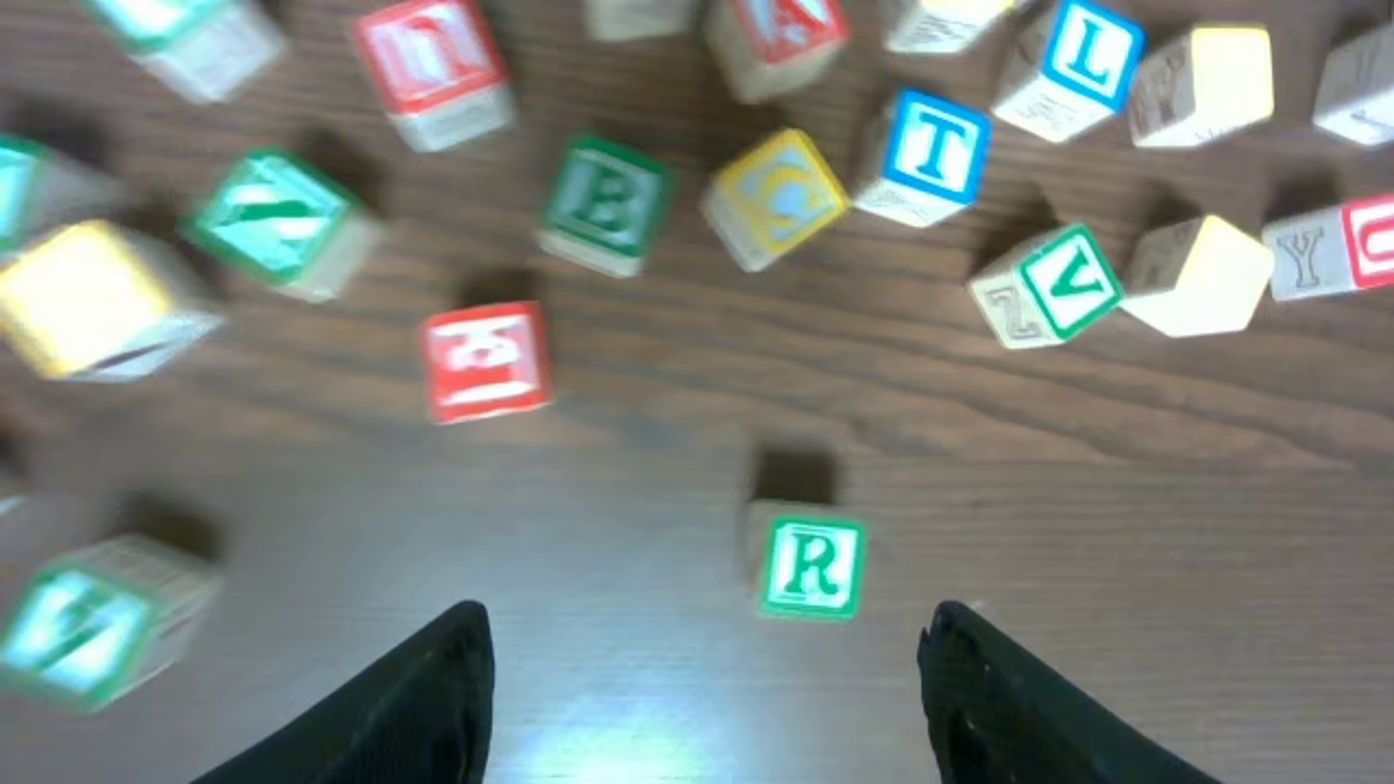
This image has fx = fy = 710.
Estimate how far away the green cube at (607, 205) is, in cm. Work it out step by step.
Actual size ≈ 3.6 cm
Edges: (586, 264), (628, 149)
Size in the image = √((628 − 586)² + (264 − 149)²) = 122 px
Depth = focal length × actual size / size in the image = 710 × 3.6 / 122 = 21.0 cm
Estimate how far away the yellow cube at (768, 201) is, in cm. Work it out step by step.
Actual size ≈ 3.8 cm
Edges: (721, 234), (825, 163)
Size in the image = √((825 − 721)² + (234 − 163)²) = 126 px
Depth = focal length × actual size / size in the image = 710 × 3.8 / 126 = 21.4 cm
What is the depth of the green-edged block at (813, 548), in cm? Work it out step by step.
Actual size ≈ 3.3 cm
Edges: (809, 620), (816, 509)
Size in the image = √((816 − 809)² + (620 − 509)²) = 111 px
Depth = focal length × actual size / size in the image = 710 × 3.3 / 111 = 21.1 cm
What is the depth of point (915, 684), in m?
0.25
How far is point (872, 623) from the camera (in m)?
0.25
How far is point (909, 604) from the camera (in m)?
0.25
